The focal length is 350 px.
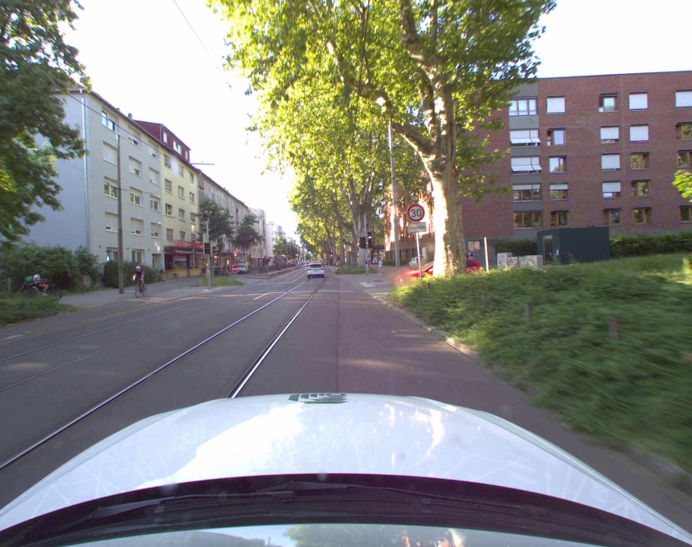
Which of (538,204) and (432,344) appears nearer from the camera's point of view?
(432,344)

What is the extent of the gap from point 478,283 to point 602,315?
343 centimetres

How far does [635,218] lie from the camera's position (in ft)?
137

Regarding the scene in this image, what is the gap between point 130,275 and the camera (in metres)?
26.9

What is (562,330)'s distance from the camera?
479 cm

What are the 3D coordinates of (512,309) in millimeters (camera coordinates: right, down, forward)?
(2853, 618, 6489)

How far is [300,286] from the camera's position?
73.0 feet

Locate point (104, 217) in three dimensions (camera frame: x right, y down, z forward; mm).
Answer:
(-19309, -4400, 26065)

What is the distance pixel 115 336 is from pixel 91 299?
13.2 m

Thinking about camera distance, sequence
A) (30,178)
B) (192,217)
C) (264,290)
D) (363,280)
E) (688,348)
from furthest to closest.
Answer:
(192,217) > (363,280) > (264,290) > (30,178) > (688,348)

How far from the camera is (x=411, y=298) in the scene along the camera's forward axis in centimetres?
1081

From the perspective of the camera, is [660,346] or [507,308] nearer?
[660,346]

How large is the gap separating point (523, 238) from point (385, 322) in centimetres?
2825

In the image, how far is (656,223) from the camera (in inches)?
1655

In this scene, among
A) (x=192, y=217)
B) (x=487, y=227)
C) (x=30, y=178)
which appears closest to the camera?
(x=30, y=178)

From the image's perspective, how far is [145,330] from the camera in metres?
8.26

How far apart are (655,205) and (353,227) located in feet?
110

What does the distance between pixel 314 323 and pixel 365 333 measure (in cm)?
166

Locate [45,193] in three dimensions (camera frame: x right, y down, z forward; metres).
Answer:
(-12.58, -3.26, 13.40)

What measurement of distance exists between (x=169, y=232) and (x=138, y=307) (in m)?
28.1

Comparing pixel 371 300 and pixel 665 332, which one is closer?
pixel 665 332

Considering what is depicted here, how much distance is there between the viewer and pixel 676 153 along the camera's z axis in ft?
138

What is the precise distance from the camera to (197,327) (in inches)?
325
